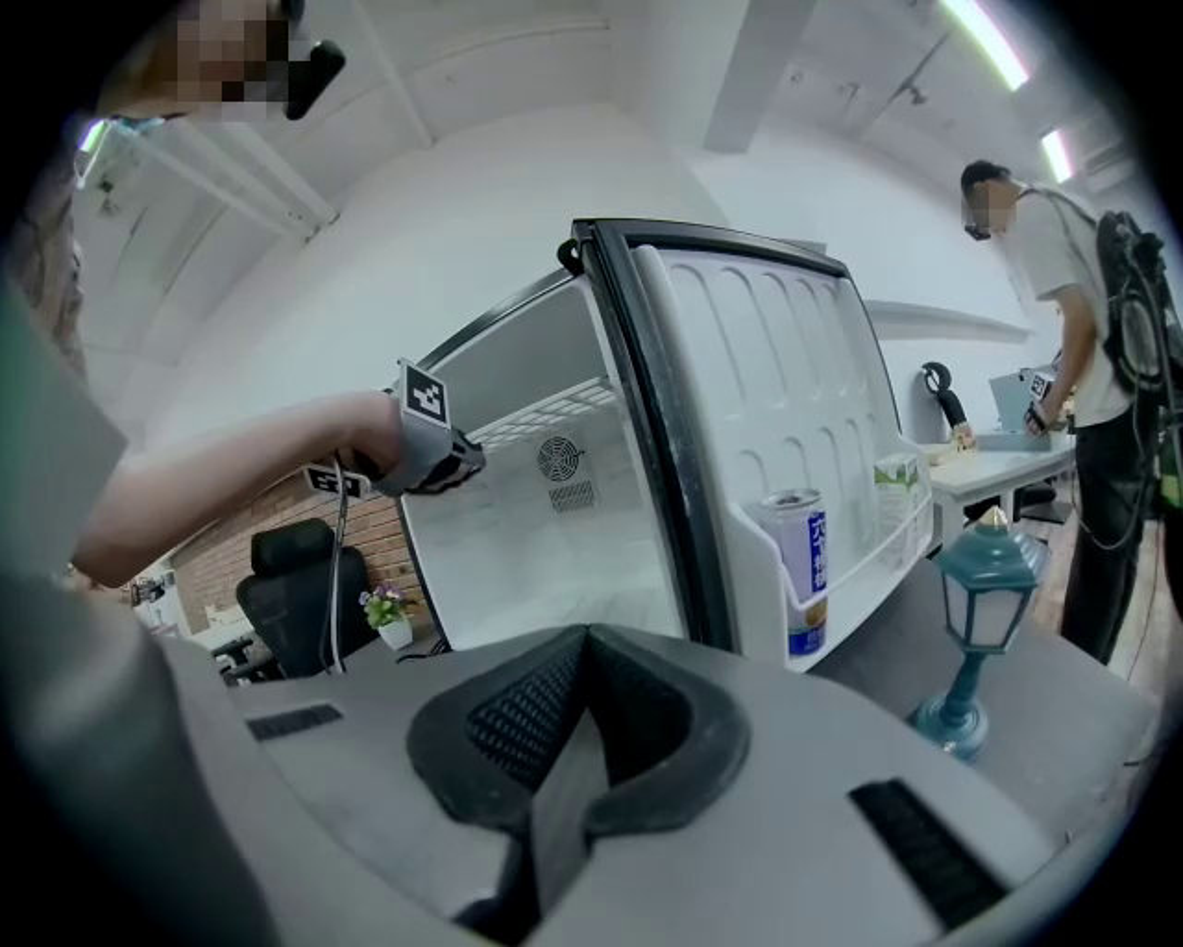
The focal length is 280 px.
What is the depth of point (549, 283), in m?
0.25
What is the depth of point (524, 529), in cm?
55.8
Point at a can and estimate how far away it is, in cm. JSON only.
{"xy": [790, 518], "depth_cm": 17.0}
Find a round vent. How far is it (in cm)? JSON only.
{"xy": [557, 455], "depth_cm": 50.3}
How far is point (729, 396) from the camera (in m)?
0.22
